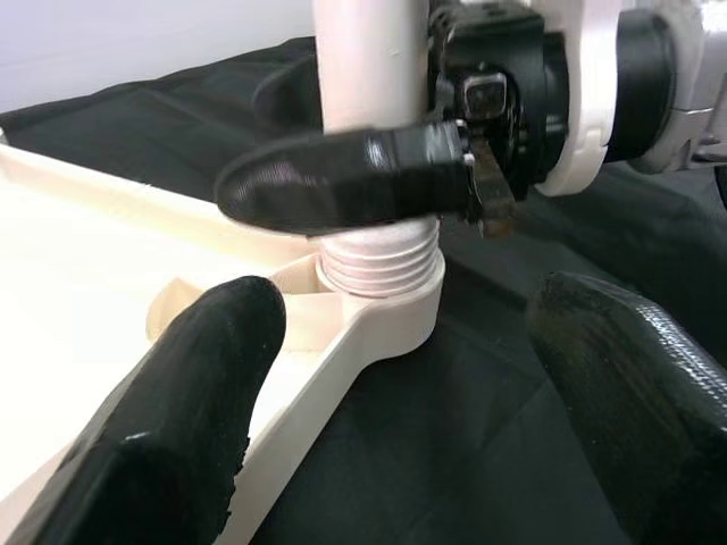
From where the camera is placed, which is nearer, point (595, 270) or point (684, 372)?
point (684, 372)

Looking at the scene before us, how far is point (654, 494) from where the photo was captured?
63 mm

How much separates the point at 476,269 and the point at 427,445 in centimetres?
11.3

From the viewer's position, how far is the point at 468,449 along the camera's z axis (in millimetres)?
169

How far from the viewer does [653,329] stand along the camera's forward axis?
6.8 centimetres

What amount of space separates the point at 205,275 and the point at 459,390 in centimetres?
14.3

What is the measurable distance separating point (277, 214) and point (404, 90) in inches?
2.16

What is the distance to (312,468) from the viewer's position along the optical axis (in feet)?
0.542

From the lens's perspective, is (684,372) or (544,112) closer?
(684,372)

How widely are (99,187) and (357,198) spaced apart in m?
0.225

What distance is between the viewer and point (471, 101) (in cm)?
12.4

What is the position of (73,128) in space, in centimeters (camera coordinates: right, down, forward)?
(-25.7, -12.8, 39.4)

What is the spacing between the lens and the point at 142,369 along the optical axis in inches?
2.54

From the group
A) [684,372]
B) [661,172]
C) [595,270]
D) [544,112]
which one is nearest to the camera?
[684,372]

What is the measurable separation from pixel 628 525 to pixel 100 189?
30.5 centimetres

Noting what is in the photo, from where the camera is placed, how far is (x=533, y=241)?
10.81 inches

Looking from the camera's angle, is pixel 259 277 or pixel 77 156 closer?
pixel 259 277

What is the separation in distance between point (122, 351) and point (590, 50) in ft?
0.697

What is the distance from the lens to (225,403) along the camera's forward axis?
0.070 metres

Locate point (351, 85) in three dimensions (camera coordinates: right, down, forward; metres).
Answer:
(-0.005, -0.058, 0.141)

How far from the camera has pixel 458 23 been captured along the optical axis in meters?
0.126

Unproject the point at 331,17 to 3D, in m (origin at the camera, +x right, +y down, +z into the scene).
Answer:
(-0.011, -0.078, 0.137)

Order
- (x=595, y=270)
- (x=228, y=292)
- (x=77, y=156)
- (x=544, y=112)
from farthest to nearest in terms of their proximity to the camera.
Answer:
(x=77, y=156) → (x=595, y=270) → (x=544, y=112) → (x=228, y=292)
